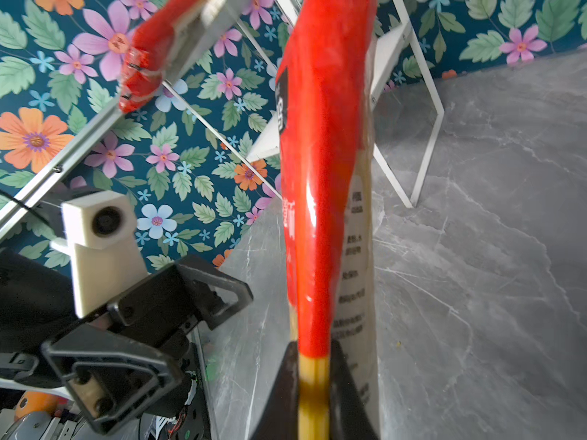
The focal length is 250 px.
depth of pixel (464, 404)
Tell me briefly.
207 millimetres or so.
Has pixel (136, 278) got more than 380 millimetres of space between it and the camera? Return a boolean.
False
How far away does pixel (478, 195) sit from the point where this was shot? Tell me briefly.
Around 297 millimetres.
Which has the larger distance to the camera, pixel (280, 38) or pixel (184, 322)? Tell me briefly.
Pixel (280, 38), I'd say.
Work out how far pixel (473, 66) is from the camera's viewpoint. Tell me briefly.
Depth: 447 millimetres.
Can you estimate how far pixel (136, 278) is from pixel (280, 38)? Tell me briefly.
Just about 721 millimetres.
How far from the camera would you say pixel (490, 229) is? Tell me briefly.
Roughly 267 millimetres.
